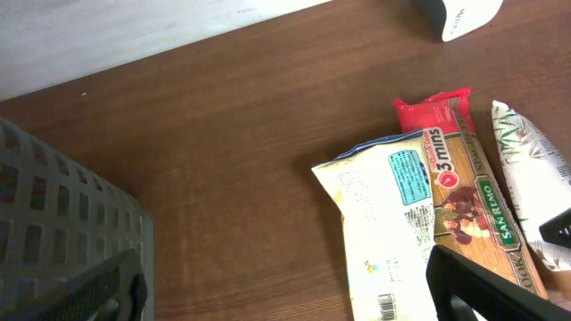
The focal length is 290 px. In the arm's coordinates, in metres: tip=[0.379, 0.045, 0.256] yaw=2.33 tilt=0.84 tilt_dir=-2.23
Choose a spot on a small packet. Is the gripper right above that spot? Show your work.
Small packet: at (373, 179)
Where the gripper would land: (322, 272)
Offset right in the image ≈ 0.063 m
Offset up in the image ≈ 0.096 m
Image right, in the arm's axes = (cos(yaw), sin(yaw)) = (cos(2.33), sin(2.33)) = (-0.688, 0.725)
Image up, in the arm's axes = (-sin(yaw), cos(yaw)) = (-0.725, -0.688)
Move = offset right · image right + offset up · image up = 0.063 · (-0.688, 0.725) + 0.096 · (-0.725, -0.688) = (-0.113, -0.020) m
Target = tip + move = (0.379, 0.045) + (-0.113, -0.020) = (0.266, 0.025) m
Length of the move = √((-0.113)² + (-0.020)²) = 0.115 m
Lined up (within 0.02 m)? 0.115 ≥ 0.02, so no
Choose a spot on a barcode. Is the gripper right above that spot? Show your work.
Barcode: at (385, 299)
Where the gripper would land: (322, 272)
Offset right in the image ≈ 0.066 m
Offset up in the image ≈ -0.027 m
Image right, in the arm's axes = (cos(yaw), sin(yaw)) = (cos(2.33), sin(2.33)) = (-0.688, 0.725)
Image up, in the arm's axes = (-sin(yaw), cos(yaw)) = (-0.725, -0.688)
Move = offset right · image right + offset up · image up = 0.066 · (-0.688, 0.725) + (-0.027) · (-0.725, -0.688) = (-0.026, 0.066) m
Target = tip + move = (0.379, 0.045) + (-0.026, 0.066) = (0.353, 0.111) m
Length of the move = √((-0.026)² + 0.066²) = 0.071 m
Lined up (within 0.02 m)? 0.071 ≥ 0.02, so no
